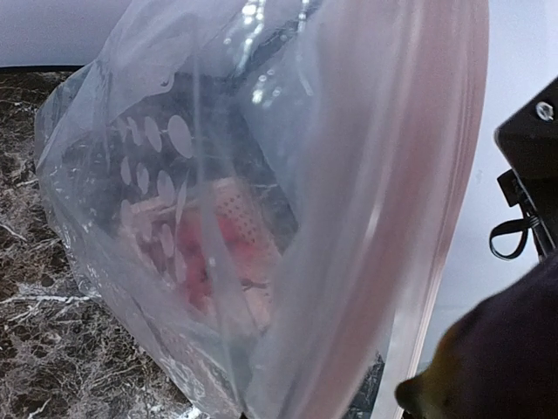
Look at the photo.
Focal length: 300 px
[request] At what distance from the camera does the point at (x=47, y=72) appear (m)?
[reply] Maybe 0.362 m.
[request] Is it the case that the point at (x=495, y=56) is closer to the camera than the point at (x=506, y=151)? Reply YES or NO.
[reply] NO
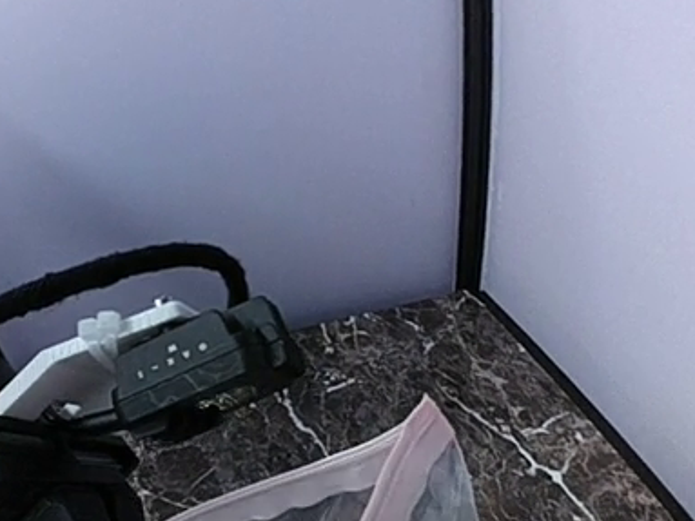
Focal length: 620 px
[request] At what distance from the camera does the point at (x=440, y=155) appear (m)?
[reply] Maybe 0.867 m.
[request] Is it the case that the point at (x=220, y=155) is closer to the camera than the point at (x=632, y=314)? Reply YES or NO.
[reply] NO
